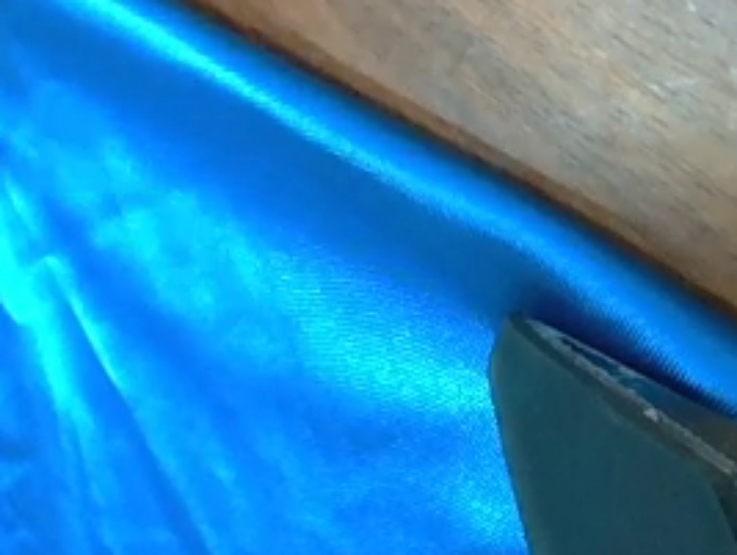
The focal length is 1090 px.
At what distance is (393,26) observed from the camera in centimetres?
16.5

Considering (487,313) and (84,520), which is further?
(84,520)

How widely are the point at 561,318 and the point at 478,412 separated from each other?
0.97 inches

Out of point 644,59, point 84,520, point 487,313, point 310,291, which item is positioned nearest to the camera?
point 644,59

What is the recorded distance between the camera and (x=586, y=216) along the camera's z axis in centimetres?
14.7

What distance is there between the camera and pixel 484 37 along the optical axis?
0.153 m

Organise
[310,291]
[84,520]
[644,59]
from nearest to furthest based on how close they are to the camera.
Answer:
[644,59] → [310,291] → [84,520]

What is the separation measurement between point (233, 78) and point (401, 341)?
0.177 feet

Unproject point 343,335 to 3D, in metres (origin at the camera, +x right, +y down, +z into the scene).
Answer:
(-0.005, 0.010, 0.186)

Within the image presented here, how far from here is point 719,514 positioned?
0.095 m

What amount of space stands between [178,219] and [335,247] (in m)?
0.049

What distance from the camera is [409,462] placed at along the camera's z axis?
7.02 inches

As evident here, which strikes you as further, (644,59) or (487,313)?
(487,313)

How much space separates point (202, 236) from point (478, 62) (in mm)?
79

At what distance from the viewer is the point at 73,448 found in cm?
27.9

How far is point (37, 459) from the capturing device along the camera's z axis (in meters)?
0.298

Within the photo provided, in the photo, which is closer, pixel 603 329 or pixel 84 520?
pixel 603 329

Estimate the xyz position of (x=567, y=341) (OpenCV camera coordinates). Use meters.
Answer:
(0.024, 0.008, 0.142)

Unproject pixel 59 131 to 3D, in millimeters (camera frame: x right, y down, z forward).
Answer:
(-73, -34, 248)

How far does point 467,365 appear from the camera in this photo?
16.6 cm

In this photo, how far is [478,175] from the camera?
15.6 centimetres

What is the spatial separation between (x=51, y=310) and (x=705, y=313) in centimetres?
18.2

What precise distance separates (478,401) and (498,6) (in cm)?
5.7
